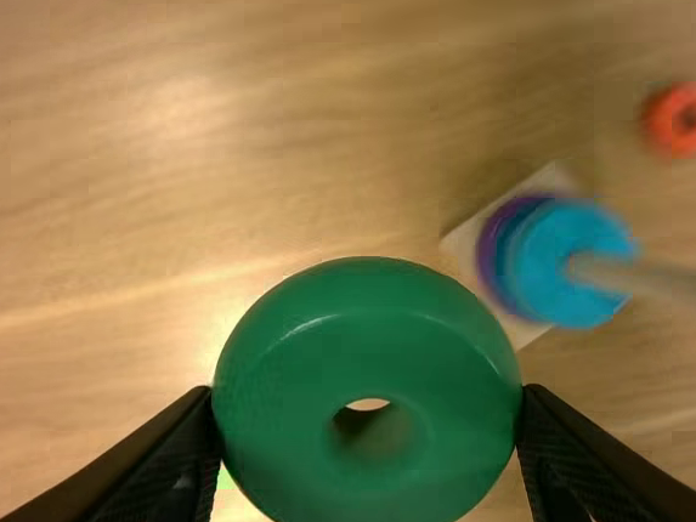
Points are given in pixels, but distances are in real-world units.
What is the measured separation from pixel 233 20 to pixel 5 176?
0.177m

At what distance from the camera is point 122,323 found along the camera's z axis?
0.315 metres

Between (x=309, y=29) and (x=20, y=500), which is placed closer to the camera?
(x=309, y=29)

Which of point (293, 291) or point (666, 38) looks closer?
point (293, 291)

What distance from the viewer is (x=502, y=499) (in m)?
0.319

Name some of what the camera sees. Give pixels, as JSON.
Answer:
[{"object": "dark green ring", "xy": [367, 330]}]

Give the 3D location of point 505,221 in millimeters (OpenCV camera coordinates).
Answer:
(88, -22, 261)

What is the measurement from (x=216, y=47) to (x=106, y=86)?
0.074 metres

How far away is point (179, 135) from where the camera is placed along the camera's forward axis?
30.2 centimetres

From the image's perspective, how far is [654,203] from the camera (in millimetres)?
298

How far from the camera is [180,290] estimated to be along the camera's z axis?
1.023ft

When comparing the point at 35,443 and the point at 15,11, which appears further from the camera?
the point at 35,443

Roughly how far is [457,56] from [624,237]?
0.150 meters

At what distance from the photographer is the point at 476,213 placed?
30.1cm

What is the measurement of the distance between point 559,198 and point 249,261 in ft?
0.627

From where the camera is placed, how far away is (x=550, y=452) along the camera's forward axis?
64 mm

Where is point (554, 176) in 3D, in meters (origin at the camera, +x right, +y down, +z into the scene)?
(0.124, -0.051, 0.280)

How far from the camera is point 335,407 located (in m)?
0.078
